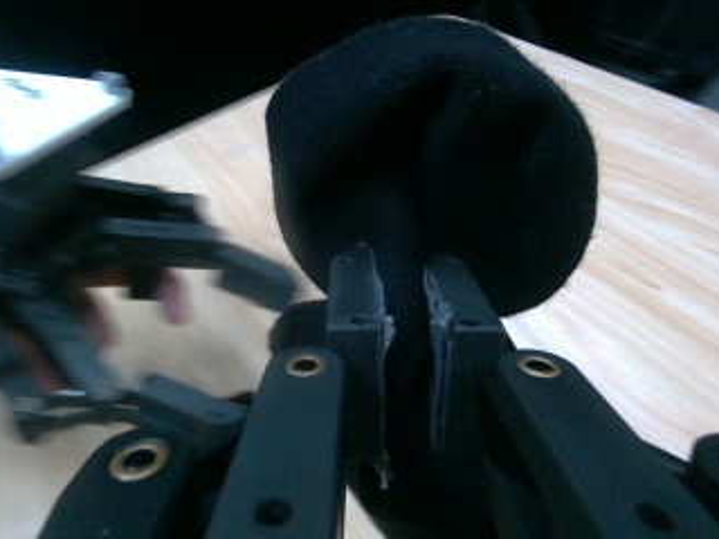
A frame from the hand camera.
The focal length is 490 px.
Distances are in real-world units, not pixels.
- the spot at pixel (243, 331) → the spot at pixel (706, 324) length: 27.3 cm
- depth of the spot at pixel (661, 66): 133.0 cm
- the spot at pixel (630, 115) z-depth: 41.3 cm
- the spot at pixel (630, 115) to the spot at pixel (697, 133) straight line: 5.1 cm
- nearer to lens (the spot at pixel (178, 165) / the spot at pixel (697, 133)): the spot at pixel (697, 133)
- estimated depth of the spot at pixel (243, 331): 31.6 cm
